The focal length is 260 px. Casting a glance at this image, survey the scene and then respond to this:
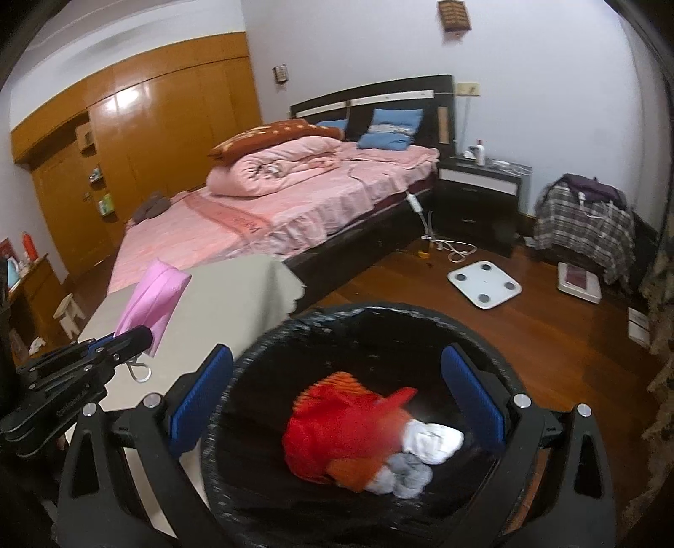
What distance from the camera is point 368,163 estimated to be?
1414 millimetres

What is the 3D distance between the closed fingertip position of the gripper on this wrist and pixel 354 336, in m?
0.21

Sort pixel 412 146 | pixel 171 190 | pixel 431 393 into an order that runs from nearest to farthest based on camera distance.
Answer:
pixel 431 393 < pixel 412 146 < pixel 171 190

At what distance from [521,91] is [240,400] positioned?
179.0 cm

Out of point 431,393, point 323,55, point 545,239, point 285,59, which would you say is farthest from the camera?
point 285,59

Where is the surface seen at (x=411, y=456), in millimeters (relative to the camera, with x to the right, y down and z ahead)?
(91, 223, 253)

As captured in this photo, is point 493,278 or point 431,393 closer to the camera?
point 431,393

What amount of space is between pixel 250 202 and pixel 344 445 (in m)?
1.14

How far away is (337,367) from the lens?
343 mm

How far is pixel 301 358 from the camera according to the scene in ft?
1.05

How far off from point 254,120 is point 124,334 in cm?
376.2

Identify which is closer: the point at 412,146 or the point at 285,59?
the point at 412,146

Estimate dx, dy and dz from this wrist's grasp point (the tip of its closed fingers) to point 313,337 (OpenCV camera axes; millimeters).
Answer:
(-32, 40, 190)

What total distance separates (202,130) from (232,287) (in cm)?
323.6

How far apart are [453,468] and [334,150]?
61.92 inches

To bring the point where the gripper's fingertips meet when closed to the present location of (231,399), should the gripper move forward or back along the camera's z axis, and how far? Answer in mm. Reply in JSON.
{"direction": "forward", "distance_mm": 110}

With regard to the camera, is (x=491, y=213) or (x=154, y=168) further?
(x=154, y=168)

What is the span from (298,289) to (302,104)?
254.7 cm

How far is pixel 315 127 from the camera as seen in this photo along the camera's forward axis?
4.111ft

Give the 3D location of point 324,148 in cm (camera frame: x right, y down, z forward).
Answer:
(-7.4, -72.7, 133.3)

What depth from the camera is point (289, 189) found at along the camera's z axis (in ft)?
3.96

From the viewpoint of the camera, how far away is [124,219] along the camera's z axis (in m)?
2.33

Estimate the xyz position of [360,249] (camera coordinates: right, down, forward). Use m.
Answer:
(0.111, -0.132, 1.260)

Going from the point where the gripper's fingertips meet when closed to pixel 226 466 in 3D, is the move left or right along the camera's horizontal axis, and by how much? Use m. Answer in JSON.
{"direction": "left", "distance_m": 0.108}

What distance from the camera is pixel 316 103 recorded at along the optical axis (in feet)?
7.03

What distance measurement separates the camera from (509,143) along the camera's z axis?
114.6 centimetres

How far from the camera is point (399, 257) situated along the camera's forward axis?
4.537ft
